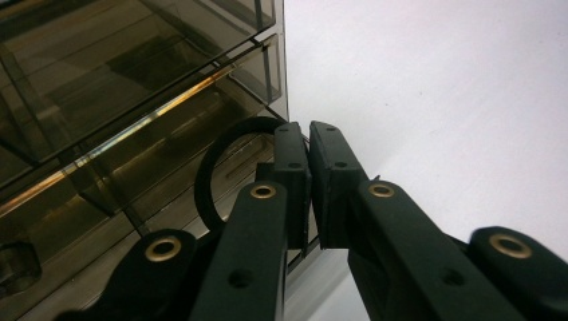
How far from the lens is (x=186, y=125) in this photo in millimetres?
97

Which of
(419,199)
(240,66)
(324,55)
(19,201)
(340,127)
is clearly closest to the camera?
(19,201)

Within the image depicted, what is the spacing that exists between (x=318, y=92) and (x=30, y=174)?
138 mm

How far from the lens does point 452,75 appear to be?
6.92 inches

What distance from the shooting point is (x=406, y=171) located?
0.14 meters

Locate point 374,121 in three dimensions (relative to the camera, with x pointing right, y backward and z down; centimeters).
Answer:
(5.0, -15.9, -2.1)

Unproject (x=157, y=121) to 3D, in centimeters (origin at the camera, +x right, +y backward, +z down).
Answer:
(-3.8, -8.7, -1.2)

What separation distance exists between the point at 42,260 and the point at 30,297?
3.0 centimetres

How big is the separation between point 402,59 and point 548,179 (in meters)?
0.10

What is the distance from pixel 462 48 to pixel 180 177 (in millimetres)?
192

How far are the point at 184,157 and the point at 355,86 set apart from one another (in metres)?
0.11

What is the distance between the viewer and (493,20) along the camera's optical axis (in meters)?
0.20

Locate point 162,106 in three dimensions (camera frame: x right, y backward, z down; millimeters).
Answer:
(-35, -85, -16)

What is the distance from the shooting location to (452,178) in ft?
0.46

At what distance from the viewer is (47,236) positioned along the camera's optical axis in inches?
3.38

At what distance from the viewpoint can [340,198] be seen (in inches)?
3.21

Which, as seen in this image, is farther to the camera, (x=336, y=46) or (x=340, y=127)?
(x=336, y=46)

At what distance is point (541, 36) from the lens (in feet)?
0.63

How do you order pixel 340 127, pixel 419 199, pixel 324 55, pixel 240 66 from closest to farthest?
pixel 240 66 < pixel 419 199 < pixel 340 127 < pixel 324 55

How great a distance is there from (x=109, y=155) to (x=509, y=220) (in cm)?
15.9

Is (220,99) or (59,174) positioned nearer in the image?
(59,174)

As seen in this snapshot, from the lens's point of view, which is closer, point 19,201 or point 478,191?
point 19,201

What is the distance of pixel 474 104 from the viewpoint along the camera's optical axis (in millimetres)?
163
